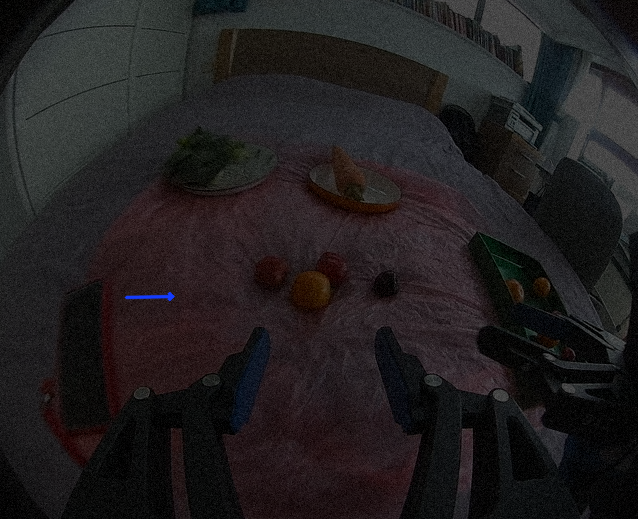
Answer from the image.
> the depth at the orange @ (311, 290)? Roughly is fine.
Approx. 226 mm
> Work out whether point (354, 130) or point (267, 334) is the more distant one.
Point (354, 130)
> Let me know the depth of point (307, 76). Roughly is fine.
Approx. 1189 mm
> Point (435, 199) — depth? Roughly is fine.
Approx. 448 mm
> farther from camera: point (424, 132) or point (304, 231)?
Point (424, 132)
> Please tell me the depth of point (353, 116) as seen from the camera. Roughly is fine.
Approx. 894 mm
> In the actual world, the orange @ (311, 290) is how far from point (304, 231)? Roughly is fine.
Approx. 103 mm
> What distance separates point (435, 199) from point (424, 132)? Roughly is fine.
Approx. 877 mm
